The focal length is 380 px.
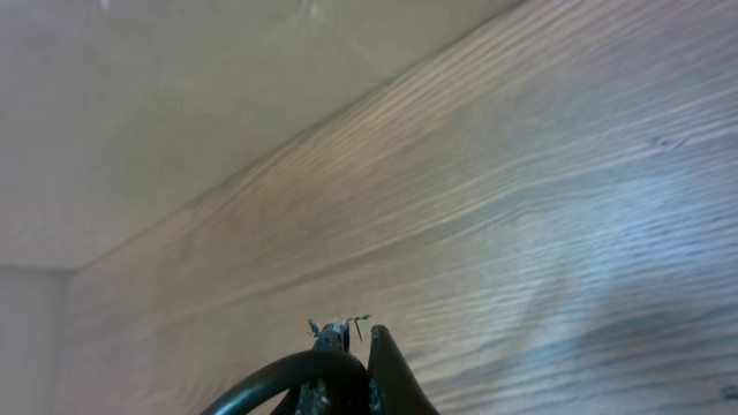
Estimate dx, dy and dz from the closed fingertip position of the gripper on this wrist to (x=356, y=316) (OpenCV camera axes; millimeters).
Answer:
(-9, 69, 258)

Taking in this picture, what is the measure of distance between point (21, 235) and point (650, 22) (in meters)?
0.858

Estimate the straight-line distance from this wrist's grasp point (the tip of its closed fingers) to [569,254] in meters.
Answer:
0.214

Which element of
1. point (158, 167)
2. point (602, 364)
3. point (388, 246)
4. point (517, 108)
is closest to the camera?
point (602, 364)

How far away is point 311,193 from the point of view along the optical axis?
0.417 metres

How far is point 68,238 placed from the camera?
2.105 feet

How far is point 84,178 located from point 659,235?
1.943ft

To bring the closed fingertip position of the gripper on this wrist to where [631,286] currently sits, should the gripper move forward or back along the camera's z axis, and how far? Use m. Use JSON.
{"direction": "forward", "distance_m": 0.138}

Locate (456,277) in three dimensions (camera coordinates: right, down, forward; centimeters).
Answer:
(7.2, 5.8, 30.2)

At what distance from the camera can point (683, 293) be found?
0.218 meters

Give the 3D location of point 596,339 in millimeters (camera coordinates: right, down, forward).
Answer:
(149, 86, 239)

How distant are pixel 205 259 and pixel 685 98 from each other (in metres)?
0.533

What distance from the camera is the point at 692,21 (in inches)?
9.34

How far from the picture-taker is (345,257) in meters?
0.373

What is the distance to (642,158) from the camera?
0.241 metres

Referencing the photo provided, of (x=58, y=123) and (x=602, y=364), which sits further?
(x=58, y=123)

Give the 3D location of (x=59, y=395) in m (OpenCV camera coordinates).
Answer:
(-0.628, 0.390, 0.760)

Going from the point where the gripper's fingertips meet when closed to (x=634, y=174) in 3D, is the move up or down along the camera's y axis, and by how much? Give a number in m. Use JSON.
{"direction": "up", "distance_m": 0.055}

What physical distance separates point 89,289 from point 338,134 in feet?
2.250

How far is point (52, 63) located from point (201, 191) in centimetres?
25.8

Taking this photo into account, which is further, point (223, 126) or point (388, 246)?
point (223, 126)

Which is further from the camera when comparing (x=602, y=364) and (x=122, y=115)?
(x=122, y=115)

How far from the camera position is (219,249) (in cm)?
50.4

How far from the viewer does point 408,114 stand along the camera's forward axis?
0.358 metres

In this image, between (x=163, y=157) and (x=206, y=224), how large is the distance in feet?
0.398

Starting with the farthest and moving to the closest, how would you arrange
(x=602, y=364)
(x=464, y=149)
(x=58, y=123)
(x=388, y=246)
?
(x=58, y=123) → (x=388, y=246) → (x=464, y=149) → (x=602, y=364)

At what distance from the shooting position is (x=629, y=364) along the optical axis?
22.7 cm
